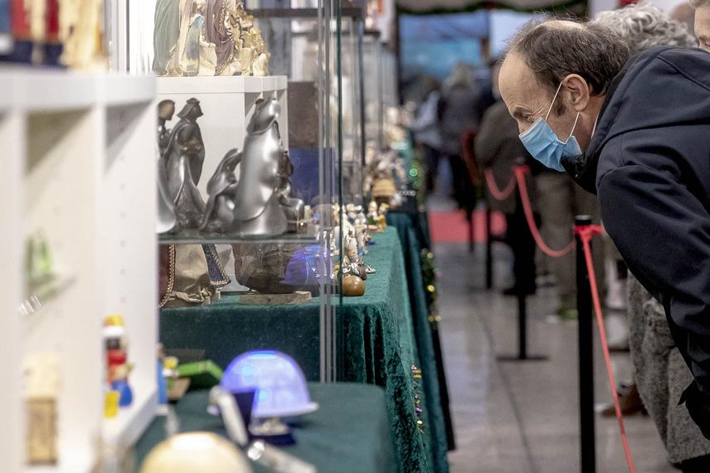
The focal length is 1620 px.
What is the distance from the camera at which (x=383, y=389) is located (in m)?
3.49

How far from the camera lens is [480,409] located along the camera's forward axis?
8255 millimetres

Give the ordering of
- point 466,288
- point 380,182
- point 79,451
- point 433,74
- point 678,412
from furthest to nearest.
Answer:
point 433,74 > point 466,288 > point 380,182 > point 678,412 > point 79,451

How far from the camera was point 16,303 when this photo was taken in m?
1.64

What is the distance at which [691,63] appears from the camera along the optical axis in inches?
133

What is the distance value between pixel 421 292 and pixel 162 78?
3135 mm

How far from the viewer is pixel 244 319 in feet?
11.3

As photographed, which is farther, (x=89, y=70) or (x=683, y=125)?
(x=683, y=125)

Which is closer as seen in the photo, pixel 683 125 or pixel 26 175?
pixel 26 175

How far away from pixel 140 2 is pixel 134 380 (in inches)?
42.2

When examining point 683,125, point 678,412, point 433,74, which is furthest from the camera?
point 433,74

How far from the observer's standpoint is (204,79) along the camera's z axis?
3367mm

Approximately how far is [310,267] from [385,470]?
98cm

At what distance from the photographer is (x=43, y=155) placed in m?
2.14

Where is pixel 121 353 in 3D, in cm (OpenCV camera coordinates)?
(-34, 17, 237)

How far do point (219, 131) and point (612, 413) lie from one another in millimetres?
4903

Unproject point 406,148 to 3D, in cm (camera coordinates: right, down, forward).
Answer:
(36, -61, 1127)

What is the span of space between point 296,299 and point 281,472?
128 centimetres

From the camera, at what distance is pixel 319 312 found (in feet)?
11.4

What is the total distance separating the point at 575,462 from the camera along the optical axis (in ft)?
23.1

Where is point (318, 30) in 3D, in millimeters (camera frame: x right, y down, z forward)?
(-78, -436, 3406)

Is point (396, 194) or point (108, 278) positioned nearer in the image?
point (108, 278)

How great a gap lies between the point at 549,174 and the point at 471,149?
399cm
